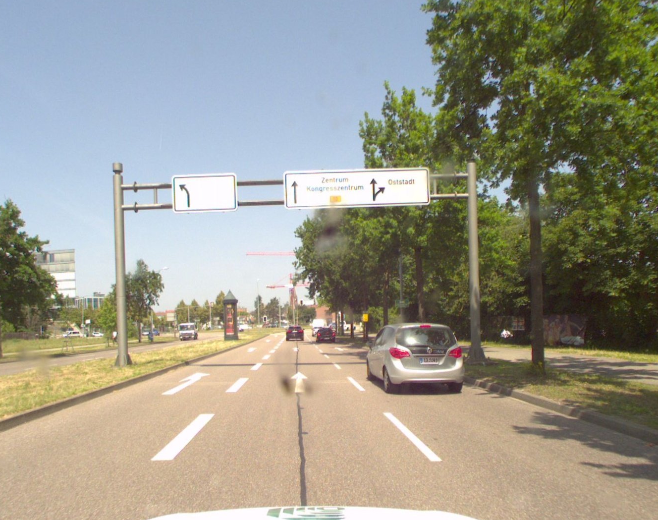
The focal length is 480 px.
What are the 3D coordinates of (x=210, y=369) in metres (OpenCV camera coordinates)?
(-4.42, 4.01, 17.29)

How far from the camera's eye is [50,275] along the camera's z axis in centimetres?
3286

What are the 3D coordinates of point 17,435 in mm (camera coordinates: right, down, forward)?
(-4522, 2496, 6410)

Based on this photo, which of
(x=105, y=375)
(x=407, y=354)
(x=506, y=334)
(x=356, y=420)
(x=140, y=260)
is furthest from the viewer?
(x=140, y=260)

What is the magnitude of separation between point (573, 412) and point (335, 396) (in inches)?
173

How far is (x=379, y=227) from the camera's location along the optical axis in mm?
19901

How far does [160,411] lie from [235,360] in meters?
13.2

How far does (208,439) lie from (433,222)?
1771cm

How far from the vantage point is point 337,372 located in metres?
15.5

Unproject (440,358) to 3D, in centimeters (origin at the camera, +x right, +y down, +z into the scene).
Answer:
(229, 204, 998)

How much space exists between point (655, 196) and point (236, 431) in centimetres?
2020

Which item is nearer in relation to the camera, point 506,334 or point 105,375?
point 105,375

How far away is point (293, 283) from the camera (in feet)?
146

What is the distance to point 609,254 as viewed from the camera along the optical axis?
22194mm

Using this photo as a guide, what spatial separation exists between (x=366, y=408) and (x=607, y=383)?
564 cm

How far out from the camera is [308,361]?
66.8ft

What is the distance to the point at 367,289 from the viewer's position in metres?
38.7

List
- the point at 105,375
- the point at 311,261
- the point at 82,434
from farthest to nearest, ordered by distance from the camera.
the point at 311,261, the point at 105,375, the point at 82,434

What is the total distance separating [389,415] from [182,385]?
21.7 feet

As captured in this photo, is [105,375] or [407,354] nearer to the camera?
[407,354]

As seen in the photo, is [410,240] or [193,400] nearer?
[193,400]

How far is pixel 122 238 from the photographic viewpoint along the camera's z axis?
54.1ft

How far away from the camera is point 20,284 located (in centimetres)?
3280
